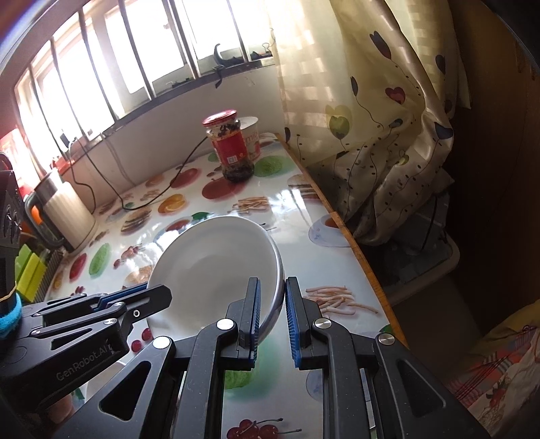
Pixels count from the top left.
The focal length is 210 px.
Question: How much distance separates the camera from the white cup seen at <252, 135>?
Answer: Roughly 41.3 cm from the viewpoint.

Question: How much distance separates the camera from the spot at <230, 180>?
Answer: Roughly 40.3 cm from the viewpoint.

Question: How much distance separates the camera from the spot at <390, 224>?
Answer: Roughly 40.8 cm from the viewpoint.

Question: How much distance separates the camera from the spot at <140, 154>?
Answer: Roughly 51.6 cm from the viewpoint.

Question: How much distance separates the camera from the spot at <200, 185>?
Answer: Roughly 43.3 cm from the viewpoint.

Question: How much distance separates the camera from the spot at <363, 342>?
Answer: Roughly 6.8 cm from the viewpoint.

